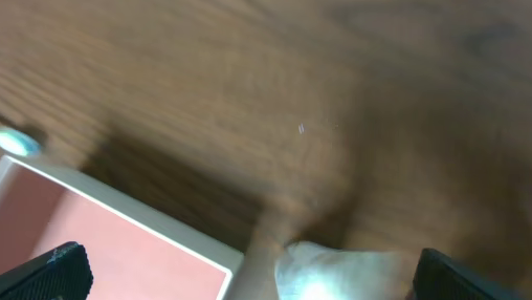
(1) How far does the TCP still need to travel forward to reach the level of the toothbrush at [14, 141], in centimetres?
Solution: 23.4 centimetres
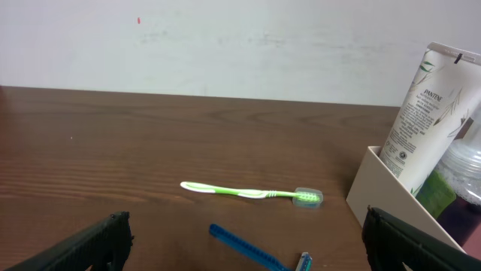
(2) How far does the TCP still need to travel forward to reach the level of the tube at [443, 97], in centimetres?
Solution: 13.7 centimetres
